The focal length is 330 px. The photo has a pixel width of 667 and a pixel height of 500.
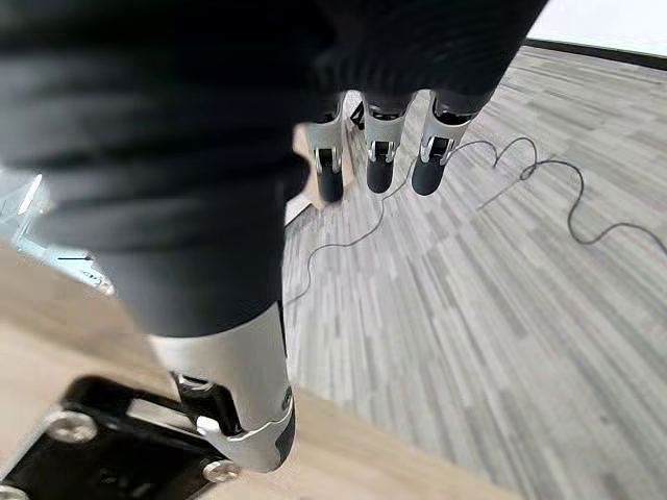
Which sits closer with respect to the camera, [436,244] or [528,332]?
[528,332]

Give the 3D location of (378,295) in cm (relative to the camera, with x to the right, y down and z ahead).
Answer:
(25.1, 11.9, 134.5)

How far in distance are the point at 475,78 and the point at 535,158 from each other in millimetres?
1380

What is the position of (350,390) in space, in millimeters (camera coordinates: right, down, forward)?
(117, 433, 1153)

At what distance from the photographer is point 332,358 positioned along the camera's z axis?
1.313 meters

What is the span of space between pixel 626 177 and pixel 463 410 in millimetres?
783

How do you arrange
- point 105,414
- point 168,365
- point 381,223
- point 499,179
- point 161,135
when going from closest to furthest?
point 161,135 < point 168,365 < point 105,414 < point 499,179 < point 381,223

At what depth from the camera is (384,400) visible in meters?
1.031

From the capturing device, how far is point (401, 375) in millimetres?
1041

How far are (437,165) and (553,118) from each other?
1442 mm

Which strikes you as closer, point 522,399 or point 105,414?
point 105,414

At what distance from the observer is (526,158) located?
4.010 feet

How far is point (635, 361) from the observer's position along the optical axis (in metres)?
0.665

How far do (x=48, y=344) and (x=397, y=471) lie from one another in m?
0.197

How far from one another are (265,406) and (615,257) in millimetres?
1041

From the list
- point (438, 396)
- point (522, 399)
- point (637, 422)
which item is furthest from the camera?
point (438, 396)

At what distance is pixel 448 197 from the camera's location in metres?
1.409

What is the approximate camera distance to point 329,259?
181.9 centimetres

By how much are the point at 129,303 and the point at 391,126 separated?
159 mm

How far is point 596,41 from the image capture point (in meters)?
1.309

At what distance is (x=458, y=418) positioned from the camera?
0.847 metres

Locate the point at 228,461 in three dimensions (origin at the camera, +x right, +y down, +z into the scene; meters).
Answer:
(-0.029, 0.064, 0.109)

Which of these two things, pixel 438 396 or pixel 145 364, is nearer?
pixel 145 364
